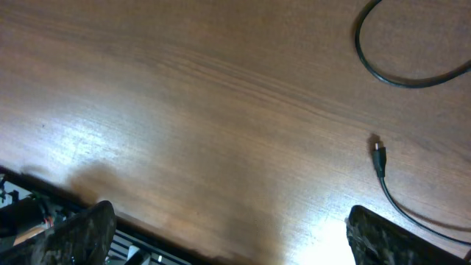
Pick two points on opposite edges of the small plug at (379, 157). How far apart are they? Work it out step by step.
True span ~ 5.1 cm
Edges: (379, 142), (379, 177)
Apparent span = 177 - 142 = 35 px
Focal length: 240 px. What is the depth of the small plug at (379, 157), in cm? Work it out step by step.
Depth = focal length * true span / apparent span = 240 * 5.1 / 35 = 35.0 cm
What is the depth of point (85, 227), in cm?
7.5
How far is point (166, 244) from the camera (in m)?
0.465
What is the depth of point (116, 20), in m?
0.408
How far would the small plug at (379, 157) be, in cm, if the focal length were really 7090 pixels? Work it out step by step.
Depth = focal length * true span / apparent span = 7090 * 5.1 / 35 = 1033.1 cm
